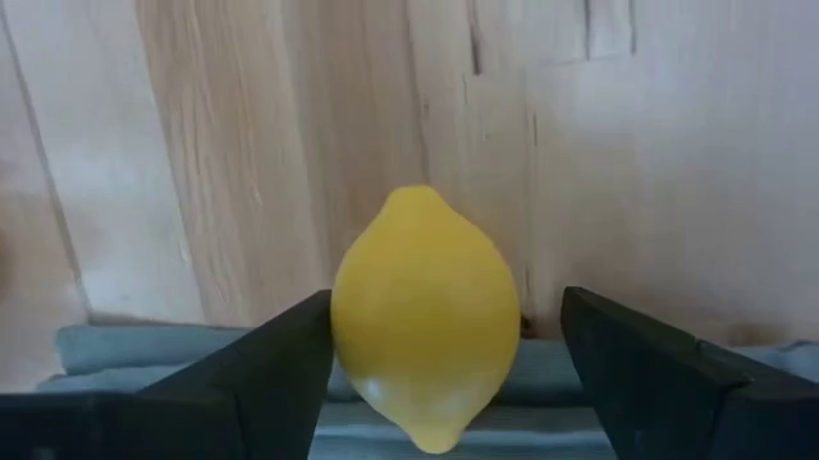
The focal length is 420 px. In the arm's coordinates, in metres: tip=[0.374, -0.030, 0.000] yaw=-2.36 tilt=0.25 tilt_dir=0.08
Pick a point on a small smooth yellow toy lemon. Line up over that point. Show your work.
Small smooth yellow toy lemon: pixel (426, 311)
Spot straight below the gripper: (452, 302)
Gap right in the image ≈ -0.004 m
Gap up in the image ≈ 0.006 m (as if seen from straight overhead; perspective puts the point's pixel below the landing spot)
Image right, in the arm's axes = (cos(yaw), sin(yaw)) = (cos(-2.36), sin(-2.36)) = (-0.710, -0.704)
Image up, in the arm's axes = (-sin(yaw), cos(yaw)) = (0.704, -0.710)
Move = gap right · image right + gap up · image up = -0.004 · (-0.710, -0.704) + 0.006 · (0.704, -0.710) = (0.007, -0.001) m
New position = tip + move = (0.374, -0.030) + (0.007, -0.001) = (0.381, -0.031) m
Length of the move = √(0.007² + (-0.001)²) = 0.007 m
Lined up to begin with (within 0.02 m)? 0.007 < 0.02, so yes
